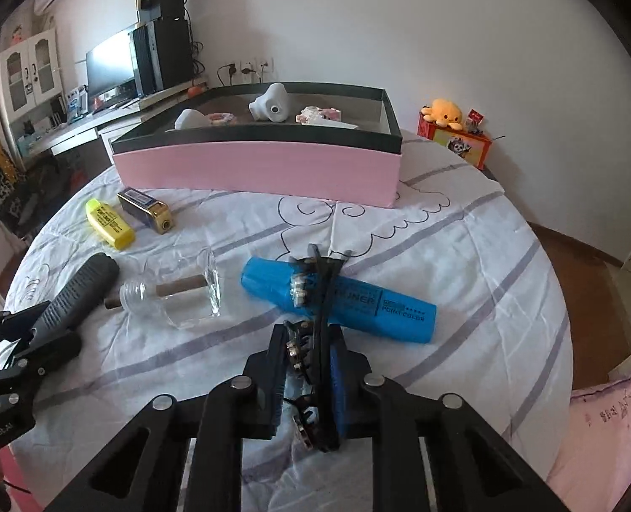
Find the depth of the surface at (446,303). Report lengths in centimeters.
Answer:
13.0
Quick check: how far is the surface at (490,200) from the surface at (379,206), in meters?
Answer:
0.127
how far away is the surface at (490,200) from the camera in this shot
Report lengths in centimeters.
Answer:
21.1
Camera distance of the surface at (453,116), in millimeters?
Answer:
868
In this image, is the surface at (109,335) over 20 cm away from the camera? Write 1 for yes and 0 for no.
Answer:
0
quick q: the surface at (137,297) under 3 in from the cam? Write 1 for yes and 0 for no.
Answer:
0
